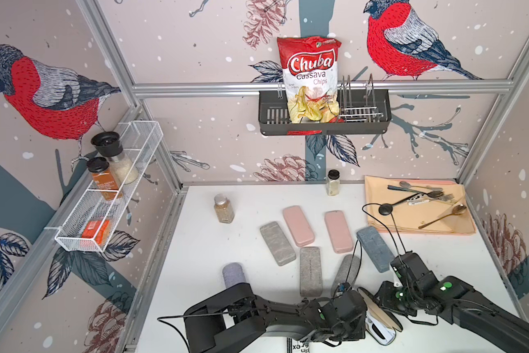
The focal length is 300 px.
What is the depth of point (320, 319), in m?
0.650
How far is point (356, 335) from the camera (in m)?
0.757
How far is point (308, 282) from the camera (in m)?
0.919
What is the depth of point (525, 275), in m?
0.935
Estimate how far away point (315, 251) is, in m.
0.987
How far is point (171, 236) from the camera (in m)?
1.086
